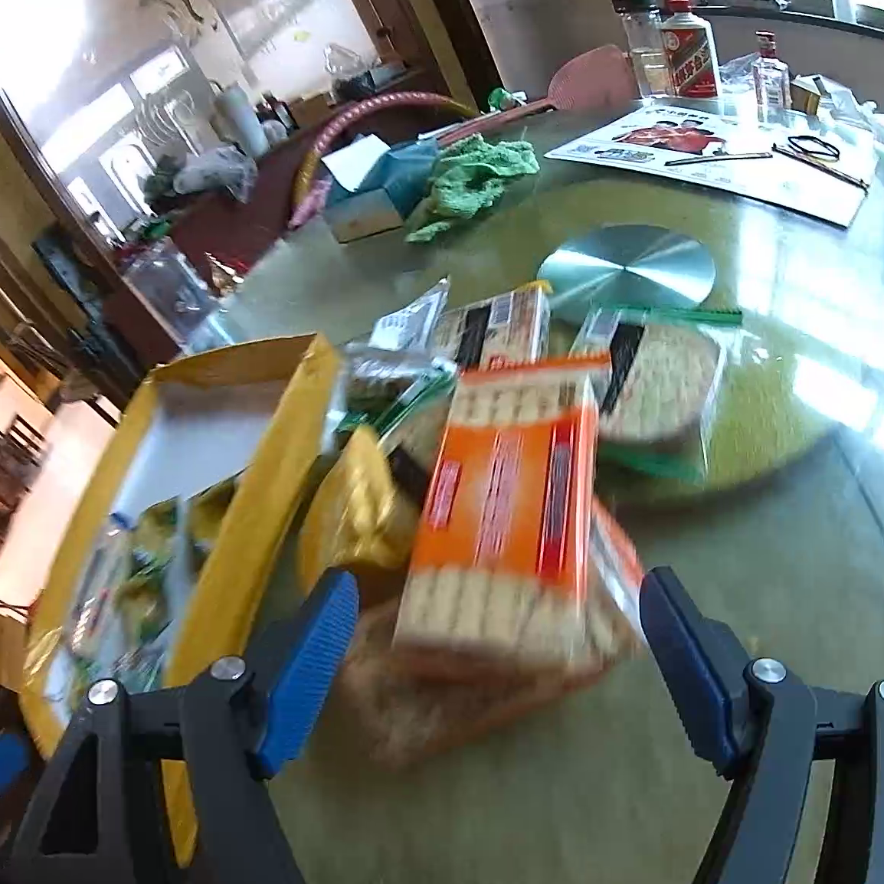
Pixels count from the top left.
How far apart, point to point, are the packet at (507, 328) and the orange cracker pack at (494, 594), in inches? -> roughly 5.8 inches
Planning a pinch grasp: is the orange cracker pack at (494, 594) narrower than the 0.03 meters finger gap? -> no
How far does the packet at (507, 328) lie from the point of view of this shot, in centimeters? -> roughly 23.7 centimeters
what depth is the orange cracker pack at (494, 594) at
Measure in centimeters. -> roughly 13.3 centimeters
